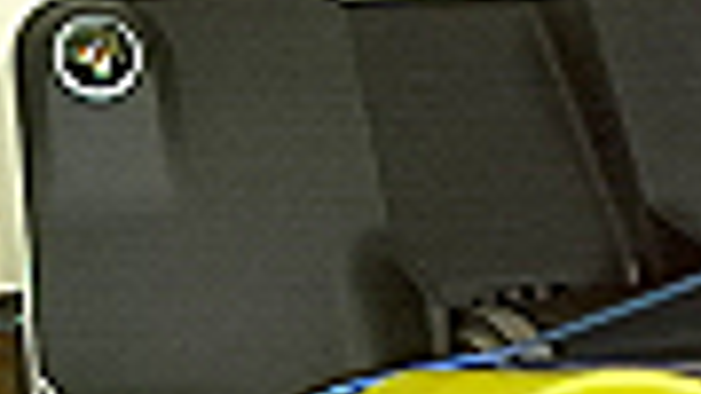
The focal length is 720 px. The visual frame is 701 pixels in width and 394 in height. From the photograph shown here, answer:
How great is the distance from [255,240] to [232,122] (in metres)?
0.079

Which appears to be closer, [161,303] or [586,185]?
[161,303]

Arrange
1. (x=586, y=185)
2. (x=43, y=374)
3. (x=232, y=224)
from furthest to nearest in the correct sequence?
(x=586, y=185)
(x=232, y=224)
(x=43, y=374)

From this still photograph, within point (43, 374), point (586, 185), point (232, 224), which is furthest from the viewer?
point (586, 185)

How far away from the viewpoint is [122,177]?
0.423 metres

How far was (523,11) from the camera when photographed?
2.007ft

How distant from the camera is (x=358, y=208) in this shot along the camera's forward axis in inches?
18.07

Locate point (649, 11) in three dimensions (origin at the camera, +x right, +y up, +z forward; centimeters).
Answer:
(22.2, 13.9, 59.4)

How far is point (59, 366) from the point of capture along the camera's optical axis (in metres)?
0.378

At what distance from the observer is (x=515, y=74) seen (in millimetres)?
584

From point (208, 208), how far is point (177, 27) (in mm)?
124

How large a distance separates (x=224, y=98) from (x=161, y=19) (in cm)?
6.7

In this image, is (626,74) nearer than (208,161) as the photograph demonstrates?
No

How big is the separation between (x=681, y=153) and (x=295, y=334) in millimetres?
322

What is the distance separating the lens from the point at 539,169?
21.91 inches

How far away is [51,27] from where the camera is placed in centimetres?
42.8

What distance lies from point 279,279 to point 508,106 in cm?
24.3

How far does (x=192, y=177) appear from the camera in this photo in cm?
43.6

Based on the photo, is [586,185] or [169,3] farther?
[586,185]

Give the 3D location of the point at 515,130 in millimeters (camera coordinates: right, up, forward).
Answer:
(120, 49, 564)

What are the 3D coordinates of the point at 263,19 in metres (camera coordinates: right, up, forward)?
(-0.059, 0.119, 0.483)

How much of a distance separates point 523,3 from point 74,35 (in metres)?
0.362

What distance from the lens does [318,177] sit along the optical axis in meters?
0.459
